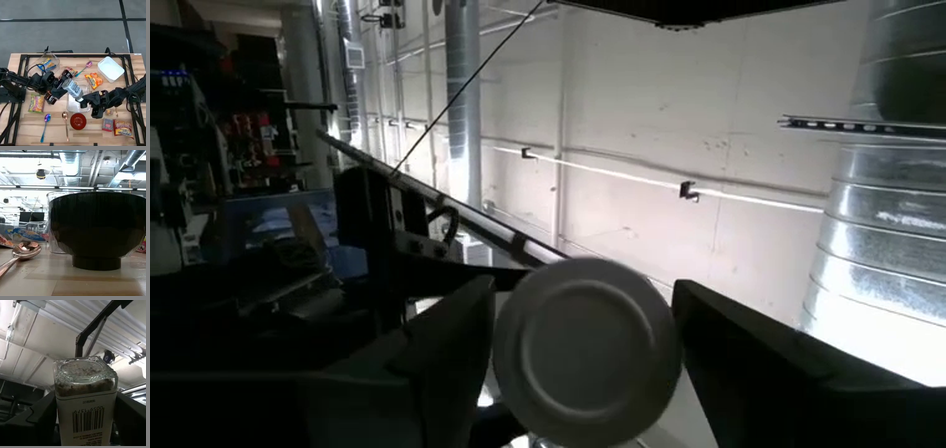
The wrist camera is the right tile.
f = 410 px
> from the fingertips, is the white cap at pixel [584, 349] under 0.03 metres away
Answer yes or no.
Yes
